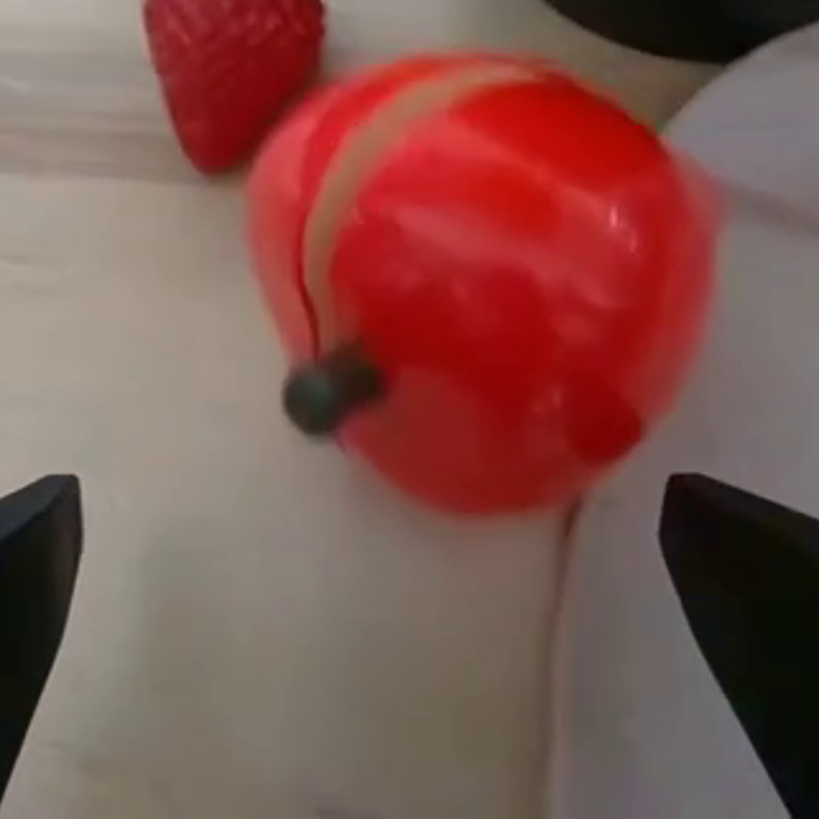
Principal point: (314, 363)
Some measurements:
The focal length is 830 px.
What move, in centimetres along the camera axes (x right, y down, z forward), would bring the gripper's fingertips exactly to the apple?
[0.7, -2.7, -2.3]

